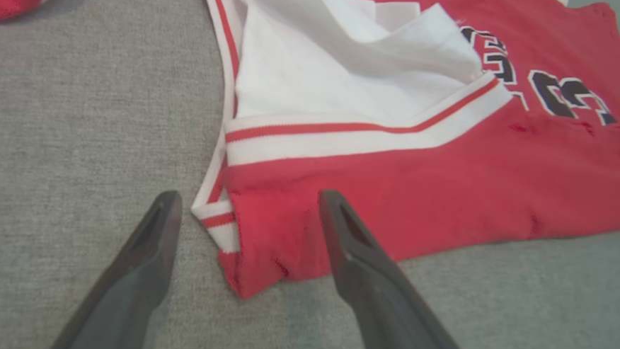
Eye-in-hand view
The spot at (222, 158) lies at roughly 0.13 meters from the camera.
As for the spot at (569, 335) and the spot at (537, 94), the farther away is the spot at (537, 94).
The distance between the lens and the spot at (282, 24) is 0.16 meters.
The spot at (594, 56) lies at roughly 0.30 meters from the camera.
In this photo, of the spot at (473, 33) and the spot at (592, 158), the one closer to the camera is the spot at (592, 158).
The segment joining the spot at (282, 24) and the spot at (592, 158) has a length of 0.19 meters.
